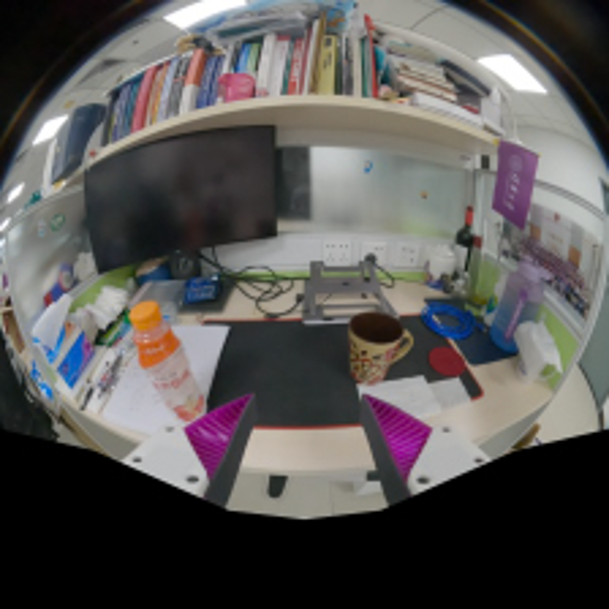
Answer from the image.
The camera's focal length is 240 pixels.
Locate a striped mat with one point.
I can't answer that: there isn't a striped mat in the photo.
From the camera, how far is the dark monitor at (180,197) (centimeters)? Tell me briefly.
Roughly 49.0 centimetres.
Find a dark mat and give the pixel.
(284,373)
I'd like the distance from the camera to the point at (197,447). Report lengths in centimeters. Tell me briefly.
Estimated at 8.1 centimetres.
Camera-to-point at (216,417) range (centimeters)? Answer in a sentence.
Its depth is about 10.7 centimetres.
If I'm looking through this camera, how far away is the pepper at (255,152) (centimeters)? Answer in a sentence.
This photo doesn't show any pepper.
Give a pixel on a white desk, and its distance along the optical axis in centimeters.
(341,452), 27.7 centimetres
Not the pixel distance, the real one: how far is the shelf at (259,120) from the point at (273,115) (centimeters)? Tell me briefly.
Around 5.5 centimetres.
